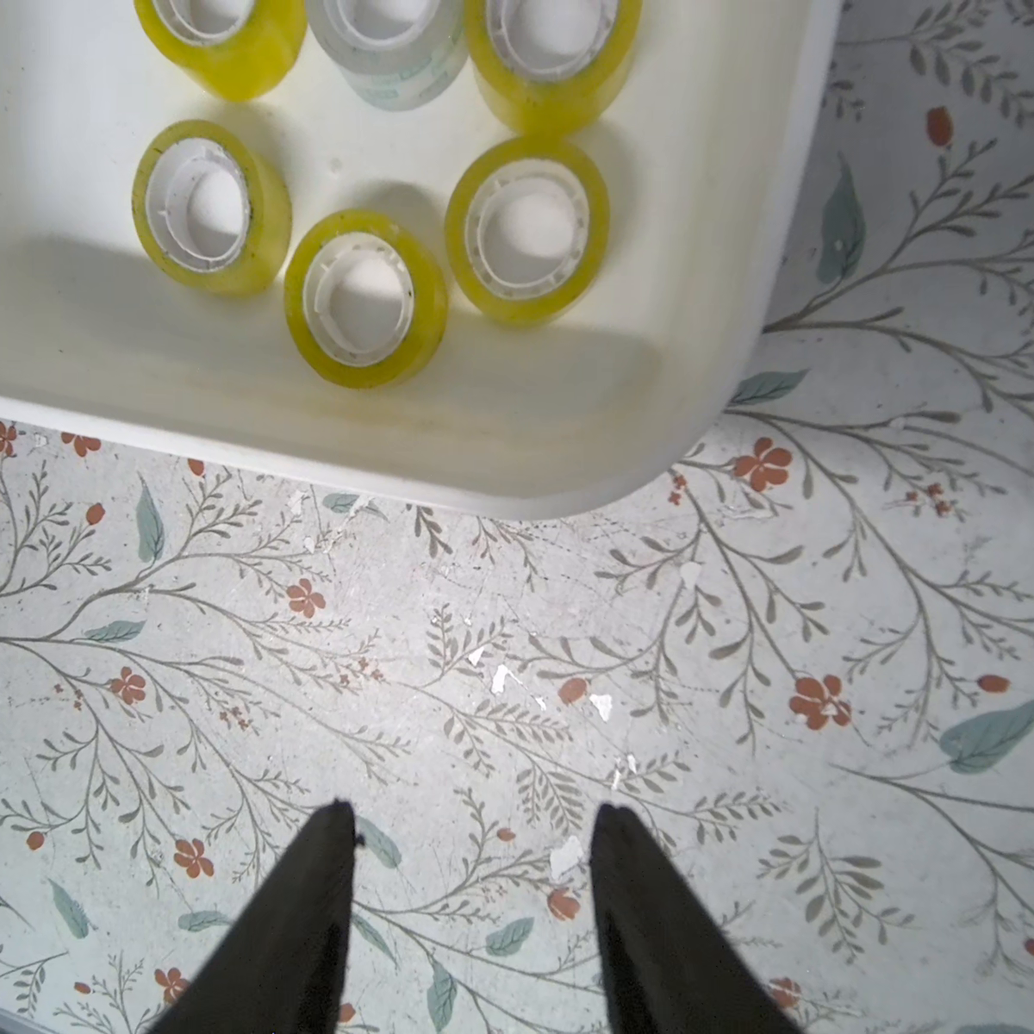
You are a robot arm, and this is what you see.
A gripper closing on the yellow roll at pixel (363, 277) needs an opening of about 50 mm.
